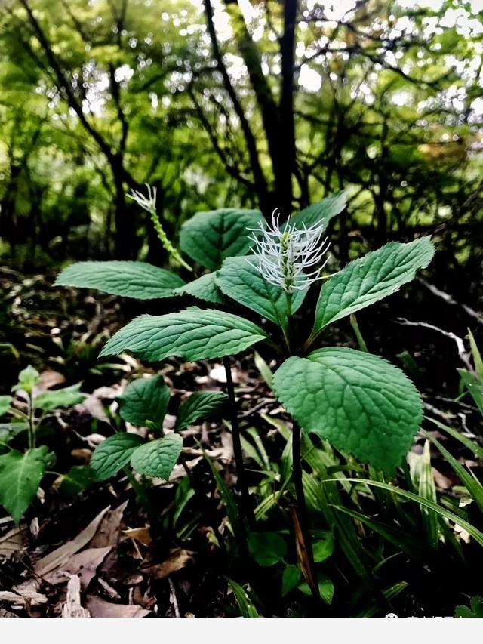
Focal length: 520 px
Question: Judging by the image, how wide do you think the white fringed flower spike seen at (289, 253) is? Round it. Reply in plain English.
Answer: The span of the white fringed flower spike seen at (289, 253) from edge to edge is 5 centimeters.

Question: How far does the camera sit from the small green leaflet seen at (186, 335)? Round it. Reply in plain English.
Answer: Along the camera's viewing axis, the small green leaflet seen at (186, 335) is 30 centimeters out.

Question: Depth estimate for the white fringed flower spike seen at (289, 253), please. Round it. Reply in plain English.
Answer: Measured from the camera, the white fringed flower spike seen at (289, 253) is 29 centimeters away.

